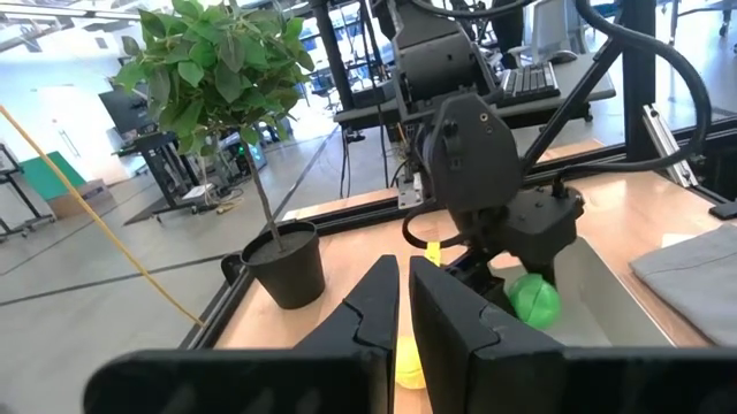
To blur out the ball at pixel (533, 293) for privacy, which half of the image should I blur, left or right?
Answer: Right.
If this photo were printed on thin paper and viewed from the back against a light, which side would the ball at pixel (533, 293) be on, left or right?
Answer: Left.
